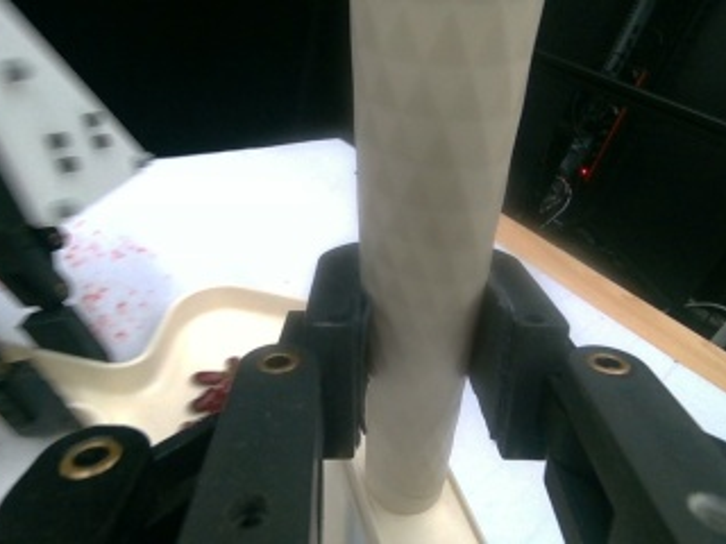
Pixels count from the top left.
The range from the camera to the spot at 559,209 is 179 cm.
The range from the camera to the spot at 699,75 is 147 cm.
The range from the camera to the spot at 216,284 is 29 cm.
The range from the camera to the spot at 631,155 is 165 cm.
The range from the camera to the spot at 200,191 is 40 cm.
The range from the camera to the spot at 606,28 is 153 cm.
